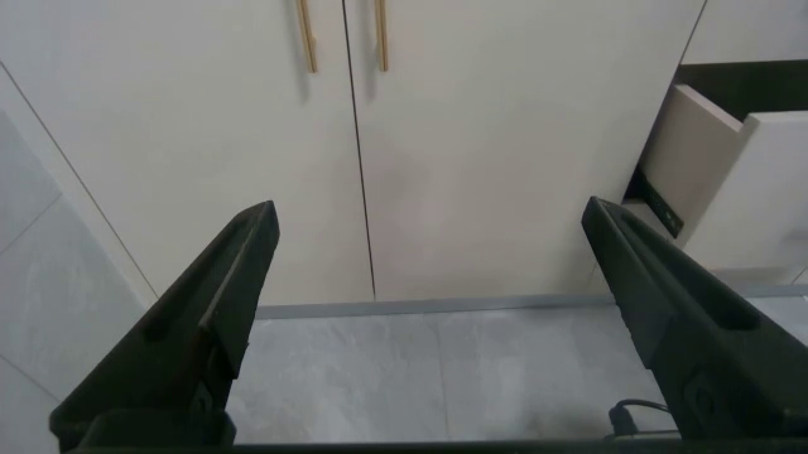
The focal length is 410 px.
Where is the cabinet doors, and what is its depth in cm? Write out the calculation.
Pixel: (378, 126)
Edge pixels: (360, 149), (641, 149)
Size in pixels = 641 − 360 = 281 px
Real size ≈ 38.7 cm
Distance = focal length × real size / size in pixels = 410 × 38.7 / 281 = 56.5 cm
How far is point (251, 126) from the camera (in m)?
0.513
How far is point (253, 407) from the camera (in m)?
0.709
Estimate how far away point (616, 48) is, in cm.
46.8
